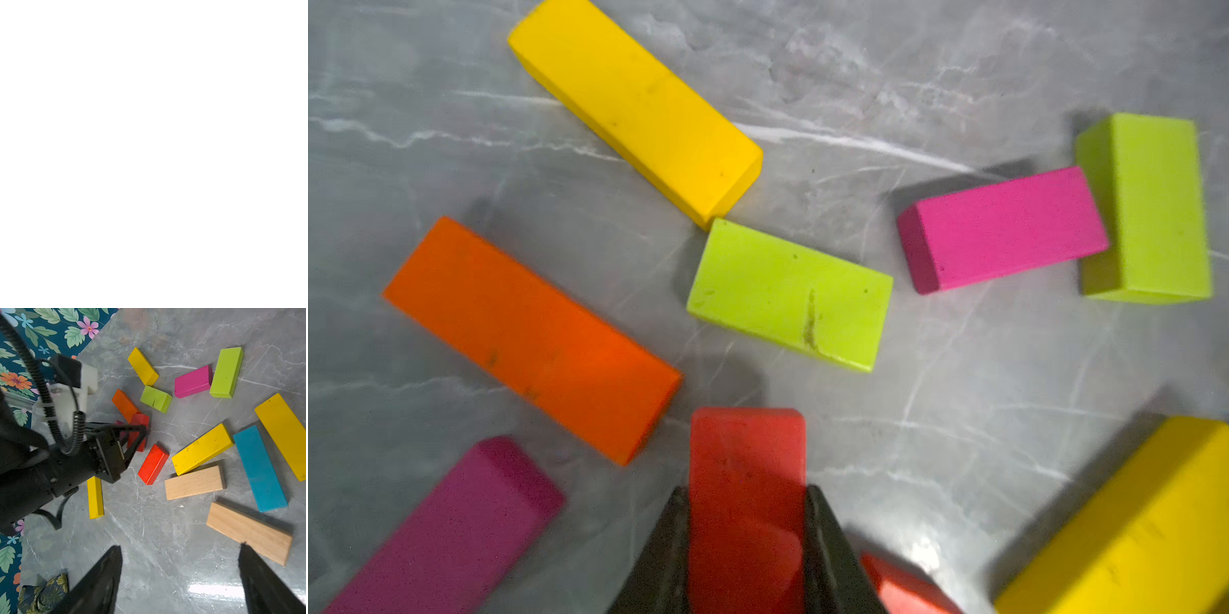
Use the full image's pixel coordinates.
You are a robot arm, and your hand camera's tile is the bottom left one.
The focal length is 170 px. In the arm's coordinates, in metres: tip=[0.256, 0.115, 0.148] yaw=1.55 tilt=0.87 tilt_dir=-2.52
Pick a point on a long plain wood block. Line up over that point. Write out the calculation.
Long plain wood block: pixel (249, 533)
Spot straight below the gripper: (237, 525)
Error right in the image ≈ 0.012 m
Error up in the image ≈ -0.008 m
Image right, in the arm's axes = (cos(yaw), sin(yaw)) = (cos(1.55), sin(1.55)) = (0.021, 1.000)
Image up, in the arm's axes = (-sin(yaw), cos(yaw)) = (-1.000, 0.021)
Move = error right * image right + error up * image up = 0.012 * (0.021, 1.000) + (-0.008) * (-1.000, 0.021) = (0.008, 0.012) m
Target = tip + move = (0.256, 0.115) + (0.008, 0.012) = (0.264, 0.127) m
Distance to move = sqrt(0.008^2 + 0.012^2) = 0.014 m
Lined up to begin with (within 0.02 m)? 0.014 < 0.02, so yes
